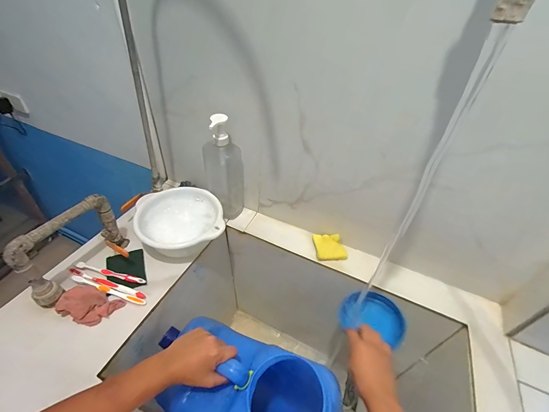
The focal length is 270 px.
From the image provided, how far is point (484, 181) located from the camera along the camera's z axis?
503mm

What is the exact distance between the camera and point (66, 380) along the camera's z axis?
52.3cm

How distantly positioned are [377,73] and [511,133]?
23.4 cm

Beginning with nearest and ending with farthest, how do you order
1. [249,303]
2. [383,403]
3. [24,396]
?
[383,403] → [24,396] → [249,303]

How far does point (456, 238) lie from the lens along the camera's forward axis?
559 mm

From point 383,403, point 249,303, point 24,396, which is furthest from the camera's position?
point 249,303

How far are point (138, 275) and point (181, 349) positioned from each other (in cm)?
25.8

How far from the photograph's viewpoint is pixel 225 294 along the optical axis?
33.91 inches

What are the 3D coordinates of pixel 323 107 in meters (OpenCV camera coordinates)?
(0.096, -0.195, 0.541)

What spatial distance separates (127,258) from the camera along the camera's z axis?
0.633 m

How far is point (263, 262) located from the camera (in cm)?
87.3

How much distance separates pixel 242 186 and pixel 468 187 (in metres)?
0.480

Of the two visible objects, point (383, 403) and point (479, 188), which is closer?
point (383, 403)

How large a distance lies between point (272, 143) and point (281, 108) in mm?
87

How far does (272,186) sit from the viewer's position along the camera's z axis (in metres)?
0.702

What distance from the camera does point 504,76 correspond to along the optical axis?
43.1 cm

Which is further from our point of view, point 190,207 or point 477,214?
point 190,207

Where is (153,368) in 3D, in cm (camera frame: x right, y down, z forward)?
(-17.7, 23.7, 39.1)

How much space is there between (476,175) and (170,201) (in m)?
0.659

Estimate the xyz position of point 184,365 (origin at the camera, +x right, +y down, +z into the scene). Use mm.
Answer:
(-137, 240, 404)

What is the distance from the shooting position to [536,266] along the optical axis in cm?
52.7

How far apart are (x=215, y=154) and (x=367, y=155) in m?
0.354

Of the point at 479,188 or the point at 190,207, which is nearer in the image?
the point at 479,188
